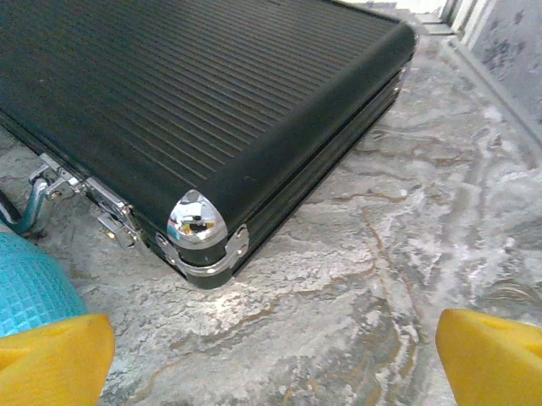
> How far does the camera sit from the black case at (186, 93)? Measure in cm. Tell me briefly.
Roughly 15.4 cm from the viewpoint.
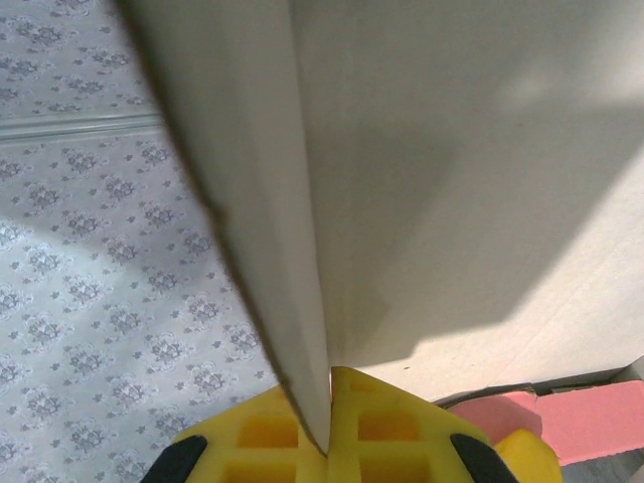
> How far does the camera sit from pixel (30, 22)? Measure in cm. Tell me briefly.
Roughly 49.4 cm from the viewpoint.
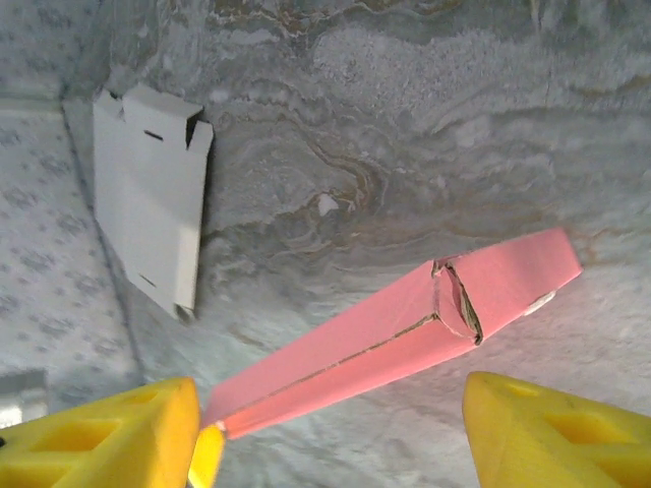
> How far does the camera sit from the box at (407, 326)? Measure in cm. Tell me briefly.
Roughly 12.8 cm from the viewpoint.
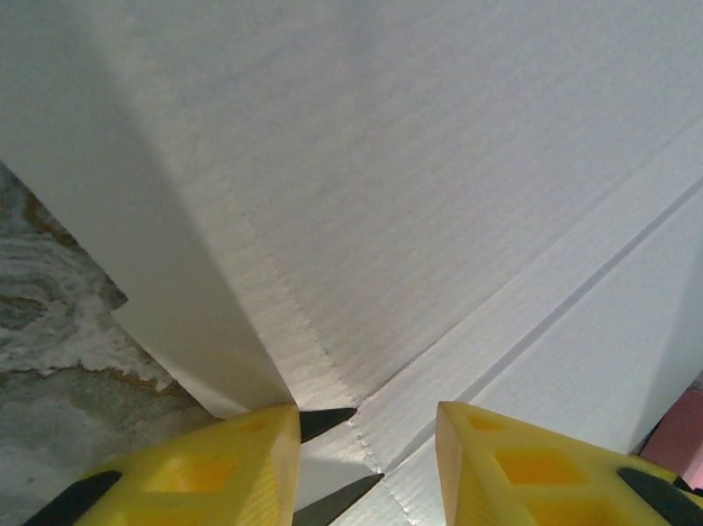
> How far does the camera sit from pixel (386, 146)? Measure in cm. Tell me briefly.
Roughly 8.6 cm from the viewpoint.
